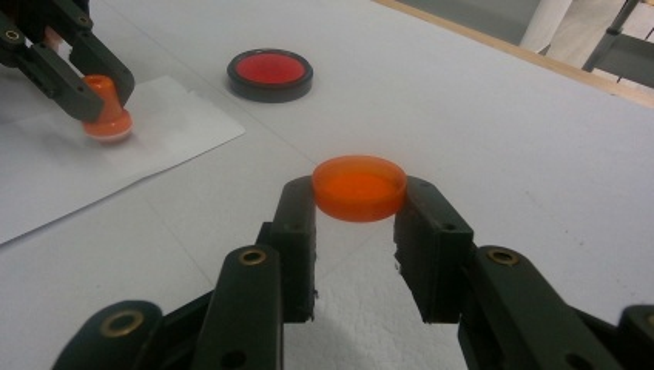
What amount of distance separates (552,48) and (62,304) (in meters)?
2.563

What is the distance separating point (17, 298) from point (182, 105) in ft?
0.495

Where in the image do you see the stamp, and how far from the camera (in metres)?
[107, 117], 0.191 metres

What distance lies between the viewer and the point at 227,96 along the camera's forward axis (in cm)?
25.8

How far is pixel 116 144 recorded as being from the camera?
208 millimetres

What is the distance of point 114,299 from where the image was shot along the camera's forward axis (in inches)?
5.50

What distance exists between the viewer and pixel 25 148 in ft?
0.649

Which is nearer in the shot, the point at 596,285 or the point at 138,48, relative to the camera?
the point at 596,285

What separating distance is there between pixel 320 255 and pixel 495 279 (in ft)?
0.361

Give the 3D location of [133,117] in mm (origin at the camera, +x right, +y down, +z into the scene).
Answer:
(-132, -46, 229)

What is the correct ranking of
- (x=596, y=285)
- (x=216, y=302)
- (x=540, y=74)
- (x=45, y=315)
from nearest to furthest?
(x=216, y=302)
(x=45, y=315)
(x=596, y=285)
(x=540, y=74)

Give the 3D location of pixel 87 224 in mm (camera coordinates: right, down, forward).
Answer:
(-119, 20, 165)

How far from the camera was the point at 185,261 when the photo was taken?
0.156 m

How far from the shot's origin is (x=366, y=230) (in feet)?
0.583

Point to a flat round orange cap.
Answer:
(358, 187)

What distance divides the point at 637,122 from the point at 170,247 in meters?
0.375

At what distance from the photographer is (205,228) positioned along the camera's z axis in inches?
6.68

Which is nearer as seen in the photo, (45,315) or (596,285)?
(45,315)

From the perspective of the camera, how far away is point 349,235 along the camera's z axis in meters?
0.175
